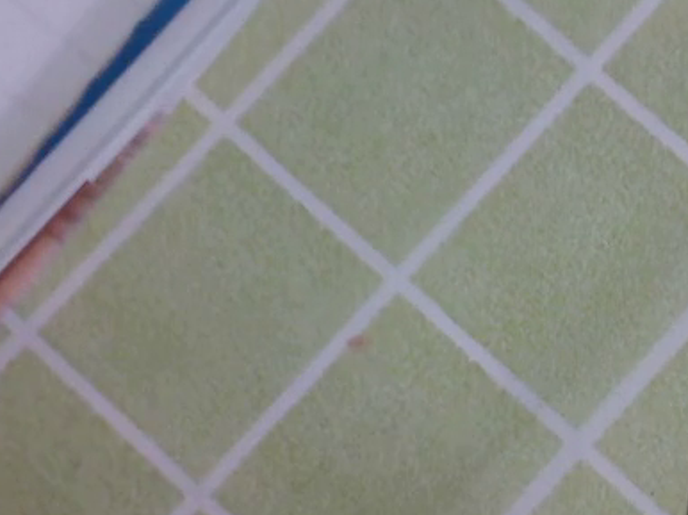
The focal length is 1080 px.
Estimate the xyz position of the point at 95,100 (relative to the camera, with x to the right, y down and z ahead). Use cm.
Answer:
(-3.3, -2.1, 14.8)

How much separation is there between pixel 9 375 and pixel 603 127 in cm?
10.6

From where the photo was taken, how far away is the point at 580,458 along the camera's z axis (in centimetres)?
17.1

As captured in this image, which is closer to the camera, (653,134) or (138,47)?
(138,47)

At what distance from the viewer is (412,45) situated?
182 mm

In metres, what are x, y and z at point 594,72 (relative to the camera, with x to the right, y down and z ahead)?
(0.042, -0.031, 0.179)

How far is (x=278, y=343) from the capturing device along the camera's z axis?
7.01 inches

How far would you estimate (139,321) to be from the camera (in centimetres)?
18.1

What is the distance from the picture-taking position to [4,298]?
18.1 cm

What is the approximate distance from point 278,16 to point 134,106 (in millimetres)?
37

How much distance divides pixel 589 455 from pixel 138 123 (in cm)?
8.8

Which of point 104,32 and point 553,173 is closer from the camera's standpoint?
point 104,32

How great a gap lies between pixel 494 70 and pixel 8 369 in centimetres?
9.5

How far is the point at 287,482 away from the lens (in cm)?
17.5

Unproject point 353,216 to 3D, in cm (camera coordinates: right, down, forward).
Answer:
(0.2, -0.7, 18.0)

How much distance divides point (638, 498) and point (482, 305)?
39 millimetres

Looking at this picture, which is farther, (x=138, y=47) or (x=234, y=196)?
(x=234, y=196)

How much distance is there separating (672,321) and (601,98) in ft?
0.127

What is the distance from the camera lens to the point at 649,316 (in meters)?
0.173

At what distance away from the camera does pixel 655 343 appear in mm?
172

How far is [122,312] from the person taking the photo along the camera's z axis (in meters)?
0.181
